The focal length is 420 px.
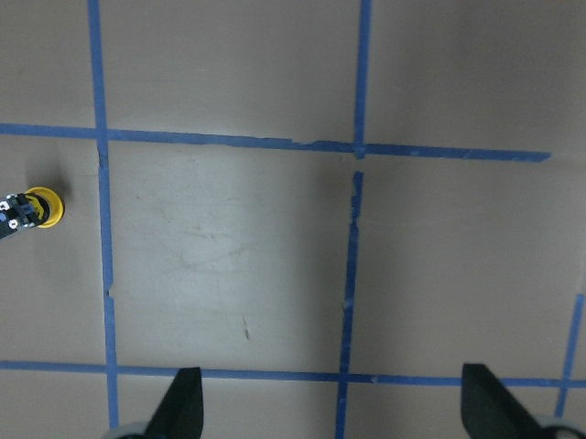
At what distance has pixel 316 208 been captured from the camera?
41.0cm

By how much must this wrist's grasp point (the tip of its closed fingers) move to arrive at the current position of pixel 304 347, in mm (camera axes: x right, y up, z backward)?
(-3, -74, -281)

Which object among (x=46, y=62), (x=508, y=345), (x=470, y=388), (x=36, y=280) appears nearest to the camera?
(x=470, y=388)

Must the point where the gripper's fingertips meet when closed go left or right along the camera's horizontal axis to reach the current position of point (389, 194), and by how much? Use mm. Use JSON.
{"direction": "right", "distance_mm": 78}

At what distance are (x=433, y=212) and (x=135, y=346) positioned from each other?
32.9 cm

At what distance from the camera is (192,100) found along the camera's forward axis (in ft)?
1.27

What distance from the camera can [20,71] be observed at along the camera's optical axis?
1.238ft

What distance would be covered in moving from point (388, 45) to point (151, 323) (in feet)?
1.15

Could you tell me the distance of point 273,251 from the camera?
419 mm

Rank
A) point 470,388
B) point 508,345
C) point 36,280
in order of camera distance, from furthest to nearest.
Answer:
1. point 508,345
2. point 36,280
3. point 470,388

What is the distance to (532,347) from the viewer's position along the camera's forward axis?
44.8 centimetres

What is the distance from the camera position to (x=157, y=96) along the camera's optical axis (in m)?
0.39

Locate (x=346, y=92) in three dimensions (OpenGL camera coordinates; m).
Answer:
(0.047, 0.118, -0.389)

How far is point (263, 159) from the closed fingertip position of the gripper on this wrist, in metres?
0.27

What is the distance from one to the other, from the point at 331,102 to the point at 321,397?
304 mm

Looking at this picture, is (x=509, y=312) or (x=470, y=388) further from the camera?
(x=509, y=312)

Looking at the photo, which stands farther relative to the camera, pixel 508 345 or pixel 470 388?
pixel 508 345

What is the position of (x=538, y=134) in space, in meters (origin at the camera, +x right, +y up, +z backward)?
(0.231, 0.082, -0.402)

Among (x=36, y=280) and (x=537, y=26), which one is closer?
(x=537, y=26)

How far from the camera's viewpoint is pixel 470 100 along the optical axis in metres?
0.39

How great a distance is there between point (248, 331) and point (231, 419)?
0.10 m

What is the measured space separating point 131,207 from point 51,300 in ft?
0.42

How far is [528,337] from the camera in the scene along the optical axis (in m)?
0.45

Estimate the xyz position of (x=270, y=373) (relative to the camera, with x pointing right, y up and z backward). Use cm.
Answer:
(-2.6, -16.0, -44.6)

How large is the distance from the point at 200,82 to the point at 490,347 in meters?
0.39

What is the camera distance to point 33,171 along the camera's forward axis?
1.299ft

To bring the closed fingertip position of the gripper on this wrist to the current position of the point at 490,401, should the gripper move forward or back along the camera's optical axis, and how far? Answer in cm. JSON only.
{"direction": "back", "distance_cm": 3.8}
